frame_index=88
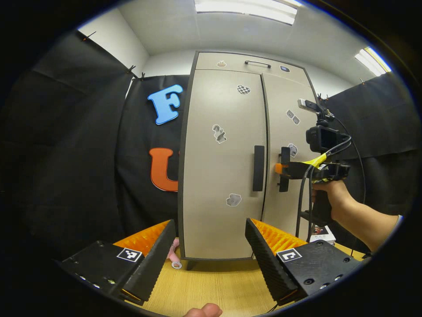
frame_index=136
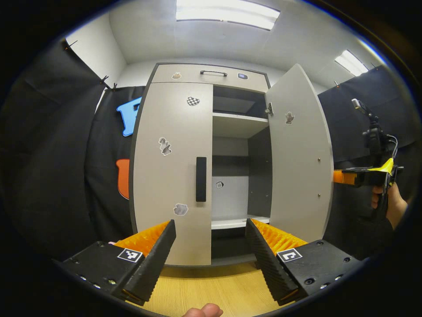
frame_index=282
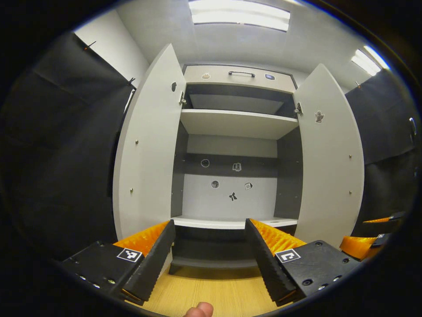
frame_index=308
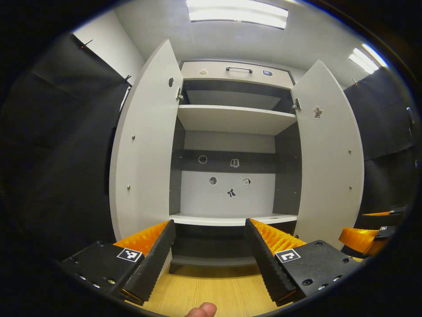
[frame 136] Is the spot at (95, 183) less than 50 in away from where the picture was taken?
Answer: yep
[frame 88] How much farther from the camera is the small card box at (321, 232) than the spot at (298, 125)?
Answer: The gap is 2.4 in.
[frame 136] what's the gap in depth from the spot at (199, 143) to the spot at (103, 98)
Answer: Estimated 13.1 in.
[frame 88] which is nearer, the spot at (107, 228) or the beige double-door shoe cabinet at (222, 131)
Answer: That's the beige double-door shoe cabinet at (222, 131).
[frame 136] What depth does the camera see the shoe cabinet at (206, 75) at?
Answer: 18.6 in from the camera.
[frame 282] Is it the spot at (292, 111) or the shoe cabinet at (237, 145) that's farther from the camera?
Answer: The farther one is the shoe cabinet at (237, 145).
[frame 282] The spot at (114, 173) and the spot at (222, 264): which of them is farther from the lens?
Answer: Farther: the spot at (222, 264)
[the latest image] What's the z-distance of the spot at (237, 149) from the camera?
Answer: That's 26.6 in.
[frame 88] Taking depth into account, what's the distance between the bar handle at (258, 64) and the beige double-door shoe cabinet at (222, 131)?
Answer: That's roughly 14.7 in.
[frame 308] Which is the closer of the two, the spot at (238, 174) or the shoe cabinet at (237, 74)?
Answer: The shoe cabinet at (237, 74), by the look of it.
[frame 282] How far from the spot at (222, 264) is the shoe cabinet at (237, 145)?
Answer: About 23.6 in, straight-line.
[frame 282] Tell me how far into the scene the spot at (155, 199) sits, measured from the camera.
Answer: 11.6 in.
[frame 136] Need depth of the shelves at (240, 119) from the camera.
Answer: Close to 18.2 in.
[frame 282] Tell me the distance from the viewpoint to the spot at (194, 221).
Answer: About 17.2 in from the camera.
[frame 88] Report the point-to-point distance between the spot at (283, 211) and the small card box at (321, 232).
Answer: Straight line: 16.6 in.
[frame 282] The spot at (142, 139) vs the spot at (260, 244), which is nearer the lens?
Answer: The spot at (260, 244) is closest.
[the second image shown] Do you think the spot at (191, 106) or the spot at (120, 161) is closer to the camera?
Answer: The spot at (191, 106) is closer to the camera.
